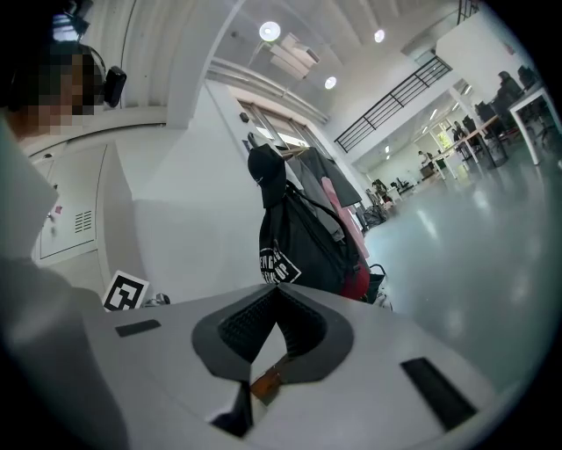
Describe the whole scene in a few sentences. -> A pale gripper with dark pads fills the bottom of this tilted fisheye view, and a person with a blurred face is at the left edge near a light-colored cabinet. A black cap, a black bag with white lettering and some clothes hang along a white wall in the middle. To the right, a shiny floor leads to tables and chairs, with a black railing on an upper level and round lights on the ceiling.
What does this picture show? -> It shows a fisheye view from a gripper in a bright, white-walled indoor space, with bags and clothes hanging on a wall and a person wearing a headset at the left.
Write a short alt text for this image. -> A wide-angle gripper view of a bright workspace with a black bag and clothes hanging on a white wall.
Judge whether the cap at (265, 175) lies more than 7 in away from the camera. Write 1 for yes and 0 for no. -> 1
